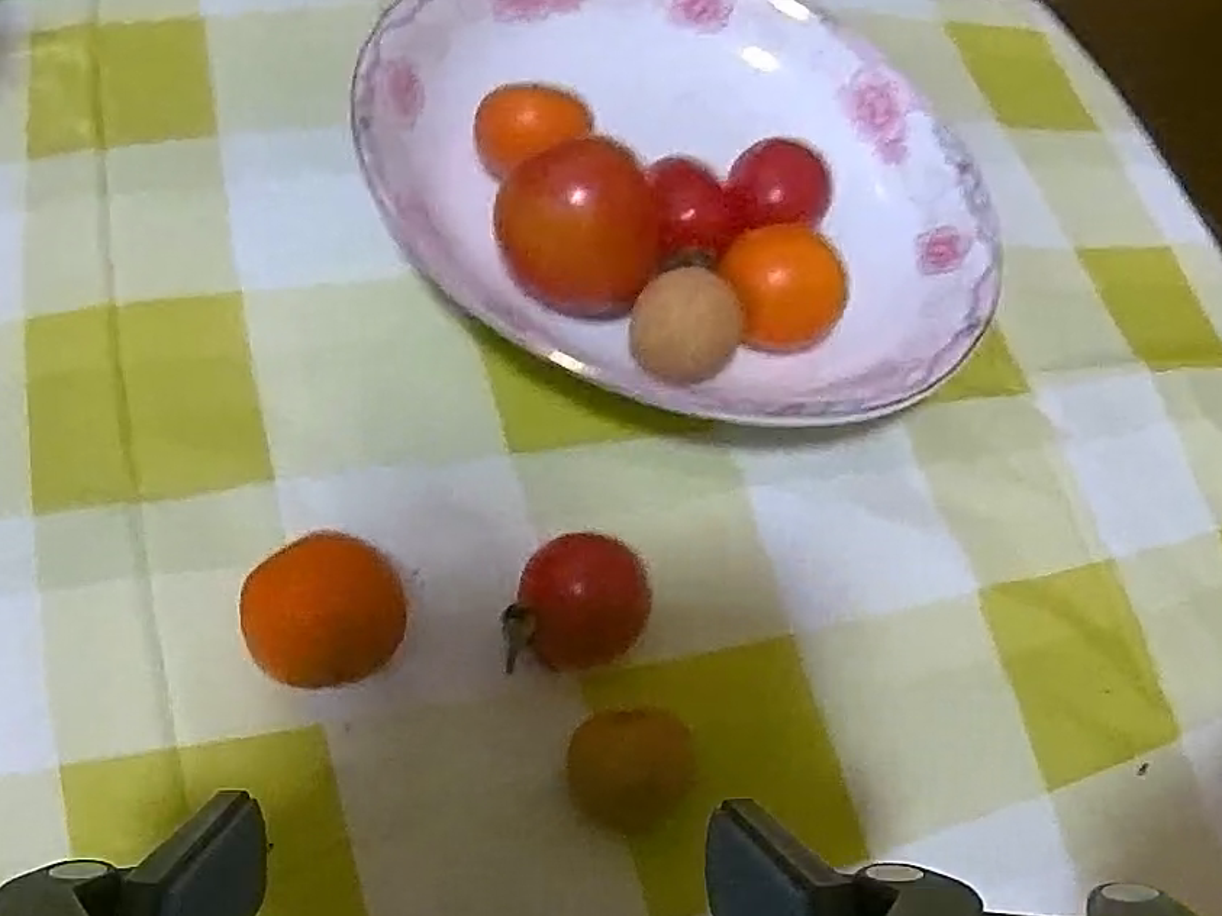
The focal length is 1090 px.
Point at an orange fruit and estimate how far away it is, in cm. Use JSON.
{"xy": [322, 608], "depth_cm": 20.3}
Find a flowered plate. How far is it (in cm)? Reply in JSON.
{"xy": [684, 52], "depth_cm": 31.6}
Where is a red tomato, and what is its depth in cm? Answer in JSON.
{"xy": [571, 209], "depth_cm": 24.0}
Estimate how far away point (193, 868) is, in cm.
11.3
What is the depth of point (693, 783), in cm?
23.0
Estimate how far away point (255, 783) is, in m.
0.210
